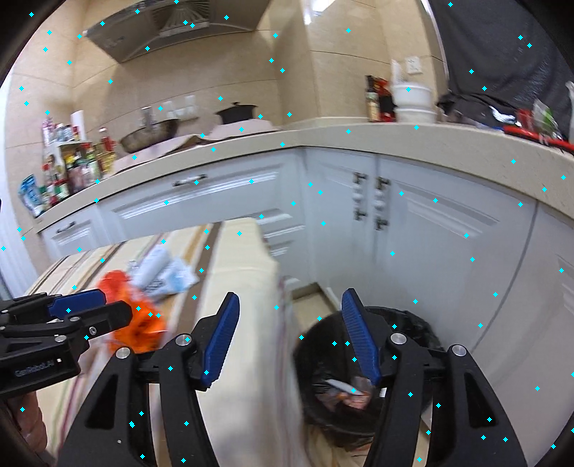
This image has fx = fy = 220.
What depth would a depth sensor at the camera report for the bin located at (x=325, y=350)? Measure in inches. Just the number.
16.3
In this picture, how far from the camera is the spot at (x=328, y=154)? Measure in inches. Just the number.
24.0
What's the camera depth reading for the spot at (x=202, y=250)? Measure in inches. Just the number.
14.5
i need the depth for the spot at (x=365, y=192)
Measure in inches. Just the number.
19.2
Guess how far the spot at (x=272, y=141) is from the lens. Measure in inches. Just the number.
27.4
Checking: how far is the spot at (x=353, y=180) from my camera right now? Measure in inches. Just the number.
21.0
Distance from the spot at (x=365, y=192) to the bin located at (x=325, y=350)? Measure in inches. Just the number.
14.2
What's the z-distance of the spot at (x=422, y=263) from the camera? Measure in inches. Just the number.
14.8
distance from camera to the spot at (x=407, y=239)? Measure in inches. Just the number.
16.0
